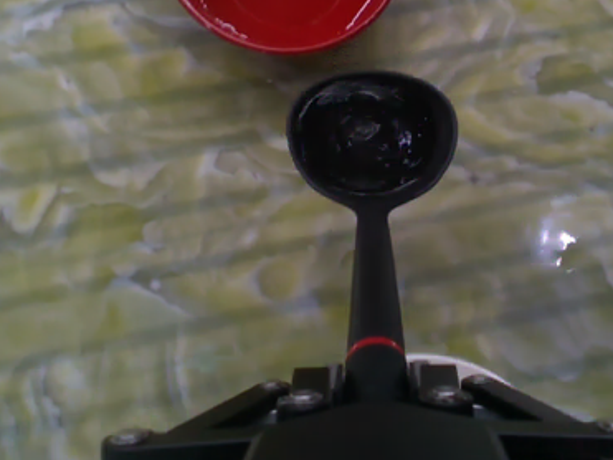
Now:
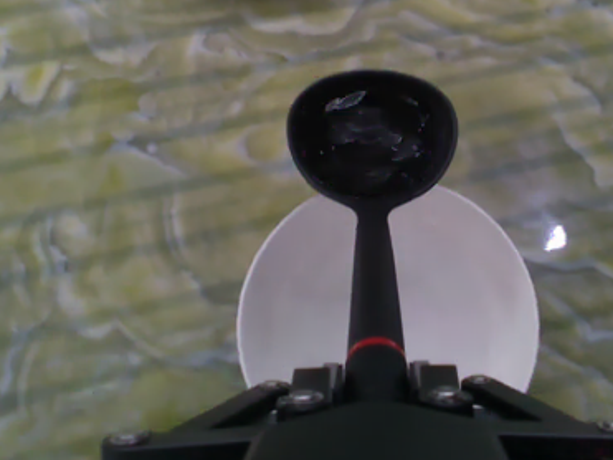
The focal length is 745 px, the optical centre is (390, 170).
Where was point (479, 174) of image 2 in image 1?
[513, 317]
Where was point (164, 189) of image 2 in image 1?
[167, 331]
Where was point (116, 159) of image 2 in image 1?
[116, 297]
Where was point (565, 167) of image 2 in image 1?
[607, 311]
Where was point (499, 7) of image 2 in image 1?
[539, 125]
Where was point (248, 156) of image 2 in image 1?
[261, 293]
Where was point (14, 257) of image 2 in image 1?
[3, 409]
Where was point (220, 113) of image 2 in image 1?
[231, 244]
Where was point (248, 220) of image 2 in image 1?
[259, 368]
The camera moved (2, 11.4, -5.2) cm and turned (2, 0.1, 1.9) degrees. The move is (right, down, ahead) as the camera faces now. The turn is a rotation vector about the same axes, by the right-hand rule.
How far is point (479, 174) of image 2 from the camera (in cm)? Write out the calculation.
In image 1: (513, 317)
Lens distortion: small
Corrected for the turn = (513, 317) rotated by (-2, -0.1, -1.9) degrees = (518, 340)
Shift in y = 340 - 174 = 166 px
Pixels from centre = 340 - 170 = 170 px
Depth = (focal length * move down - pixels from centre * move ahead) / shift = (745 * 11.4 - 170 * (-5.2)) / 166 = (8493 - (-884)) / 166 = 9377 / 166 = 56.5 cm
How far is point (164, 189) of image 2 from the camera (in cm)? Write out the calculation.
In image 1: (167, 331)
Lens distortion: small
Corrected for the turn = (167, 331) rotated by (-2, -0.1, -1.9) degrees = (170, 366)
Shift in y = 366 - 189 = 177 px
Pixels from centre = 366 - 170 = 196 px
Depth = (focal length * move down - pixels from centre * move ahead) / shift = (745 * 11.4 - 196 * (-5.2)) / 177 = (8493 - (-1019.2)) / 177 = 9512.2 / 177 = 53.7 cm
